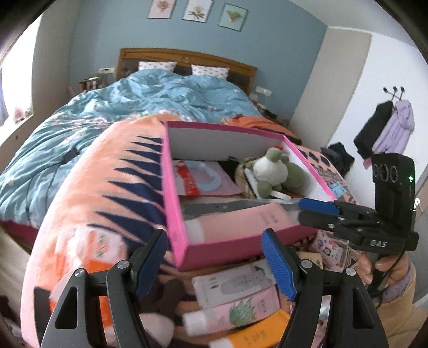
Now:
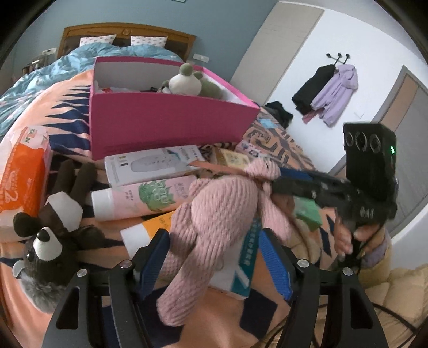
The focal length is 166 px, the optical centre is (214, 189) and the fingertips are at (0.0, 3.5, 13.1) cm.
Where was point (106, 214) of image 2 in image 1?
[199, 332]
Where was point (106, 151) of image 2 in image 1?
[195, 267]
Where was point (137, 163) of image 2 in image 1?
[227, 285]
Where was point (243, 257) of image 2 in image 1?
out of view
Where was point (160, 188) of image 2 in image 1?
[246, 309]
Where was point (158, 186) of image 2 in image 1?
[245, 308]
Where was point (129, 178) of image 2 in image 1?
[220, 300]
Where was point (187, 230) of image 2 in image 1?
out of view
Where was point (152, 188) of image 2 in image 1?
[240, 311]
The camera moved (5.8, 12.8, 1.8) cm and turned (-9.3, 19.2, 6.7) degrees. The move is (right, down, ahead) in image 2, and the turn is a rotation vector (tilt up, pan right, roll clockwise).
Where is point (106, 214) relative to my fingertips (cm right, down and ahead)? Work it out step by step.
In image 1: (199, 332)
Lens distortion: too large to triangulate
Depth by eye ≈ 13.7 cm
Right of the camera ≈ -10.7 cm
Down from the camera ≈ 2.5 cm
Offset = (right, down, depth) - fingertips = (-10.7, 2.5, 13.7) - (0.0, 3.5, 13.1) = (-10.7, -1.0, 0.6) cm
Between the fingers? no
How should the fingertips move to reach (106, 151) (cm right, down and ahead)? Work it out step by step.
In image 1: (195, 267)
Lens distortion: too large to triangulate
Depth by eye ≈ 17.9 cm
Right of the camera ≈ -14.2 cm
Down from the camera ≈ -5.0 cm
Offset = (right, down, depth) - fingertips = (-14.2, -5.0, 17.9) - (0.0, 3.5, 13.1) = (-14.2, -8.5, 4.8) cm
Between the fingers? no
